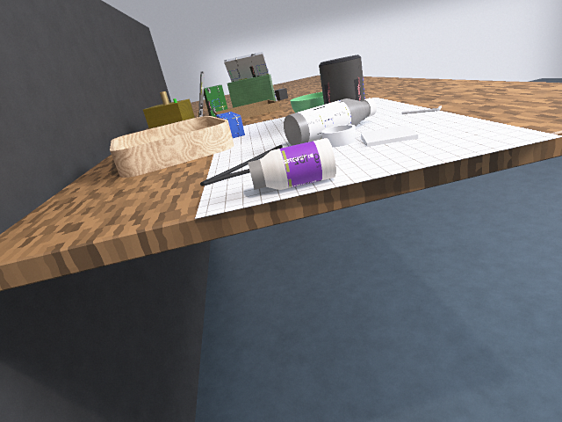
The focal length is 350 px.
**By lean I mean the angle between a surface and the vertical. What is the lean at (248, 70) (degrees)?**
28 degrees

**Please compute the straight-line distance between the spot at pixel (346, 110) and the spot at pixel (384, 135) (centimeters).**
9 centimeters

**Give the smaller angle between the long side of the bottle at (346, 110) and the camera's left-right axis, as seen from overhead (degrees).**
30 degrees

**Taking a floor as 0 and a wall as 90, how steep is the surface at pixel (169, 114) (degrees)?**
90 degrees

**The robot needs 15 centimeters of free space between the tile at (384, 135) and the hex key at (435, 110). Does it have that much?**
no

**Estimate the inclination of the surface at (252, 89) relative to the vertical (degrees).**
0 degrees

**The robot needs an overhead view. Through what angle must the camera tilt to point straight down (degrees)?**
67 degrees

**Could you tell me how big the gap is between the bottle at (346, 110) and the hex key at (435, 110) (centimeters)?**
5 centimeters

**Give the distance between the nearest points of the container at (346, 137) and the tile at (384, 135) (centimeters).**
1 centimeter

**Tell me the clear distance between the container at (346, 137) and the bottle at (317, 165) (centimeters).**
11 centimeters

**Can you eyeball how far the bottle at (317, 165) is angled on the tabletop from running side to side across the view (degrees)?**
8 degrees

